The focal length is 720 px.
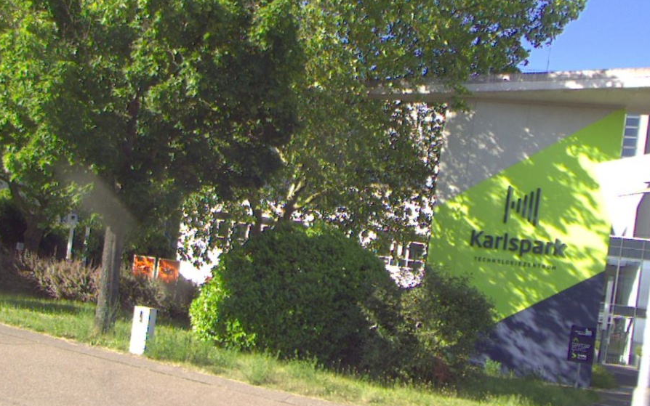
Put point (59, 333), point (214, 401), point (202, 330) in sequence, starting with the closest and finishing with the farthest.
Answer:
point (214, 401) < point (59, 333) < point (202, 330)

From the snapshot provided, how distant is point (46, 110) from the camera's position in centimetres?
1084

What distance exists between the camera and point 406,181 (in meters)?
26.1

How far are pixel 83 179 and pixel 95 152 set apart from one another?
1.62 ft

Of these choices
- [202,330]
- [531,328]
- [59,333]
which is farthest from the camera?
[531,328]

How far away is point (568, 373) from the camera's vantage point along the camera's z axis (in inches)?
820

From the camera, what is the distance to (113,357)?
1064cm

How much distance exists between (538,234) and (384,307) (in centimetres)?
959

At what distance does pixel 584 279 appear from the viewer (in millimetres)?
21139

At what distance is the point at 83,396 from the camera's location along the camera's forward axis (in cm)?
761

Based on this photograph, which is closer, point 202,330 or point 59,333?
point 59,333

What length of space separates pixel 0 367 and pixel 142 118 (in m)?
5.20

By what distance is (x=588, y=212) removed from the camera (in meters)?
21.4

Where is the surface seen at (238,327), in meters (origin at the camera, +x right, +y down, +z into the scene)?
(-1.73, 2.40, 14.08)

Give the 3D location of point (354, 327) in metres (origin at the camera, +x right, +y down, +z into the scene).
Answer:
(0.55, 2.29, 13.65)

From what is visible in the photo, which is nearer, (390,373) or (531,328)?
(390,373)

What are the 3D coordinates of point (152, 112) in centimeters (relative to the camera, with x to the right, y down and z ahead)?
(-300, -149, 1241)

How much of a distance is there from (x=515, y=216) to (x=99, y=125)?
43.9 feet

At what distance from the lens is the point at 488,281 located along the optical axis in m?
21.6

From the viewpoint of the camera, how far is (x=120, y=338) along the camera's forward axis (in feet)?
42.3

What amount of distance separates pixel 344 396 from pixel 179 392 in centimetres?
261

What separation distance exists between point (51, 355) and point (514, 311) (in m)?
14.8

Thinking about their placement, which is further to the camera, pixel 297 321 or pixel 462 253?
pixel 462 253
